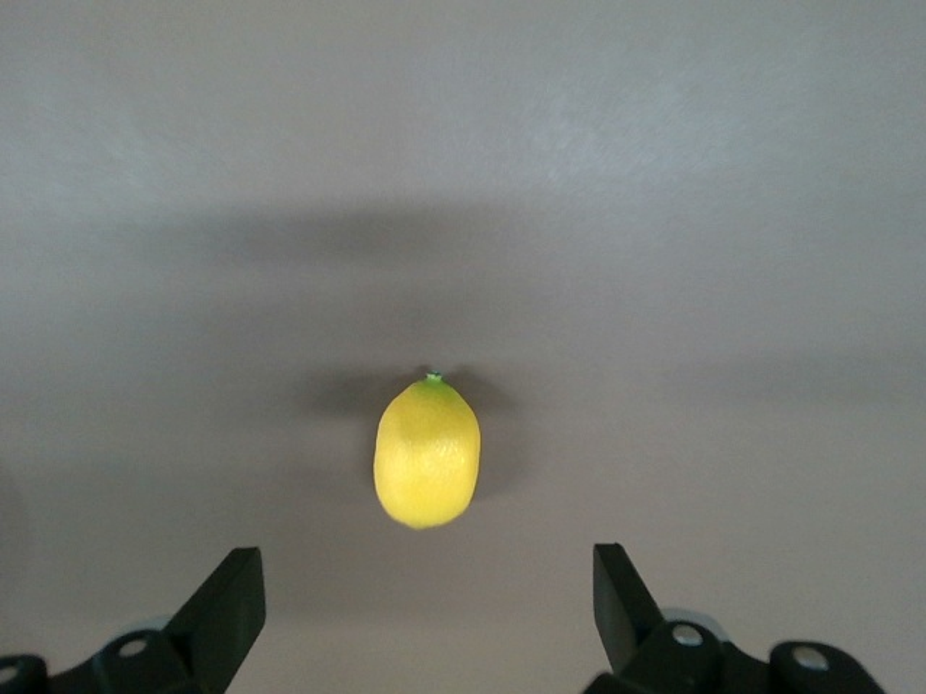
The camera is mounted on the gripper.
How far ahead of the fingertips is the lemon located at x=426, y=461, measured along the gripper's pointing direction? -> The lemon located at x=426, y=461: 127 millimeters.
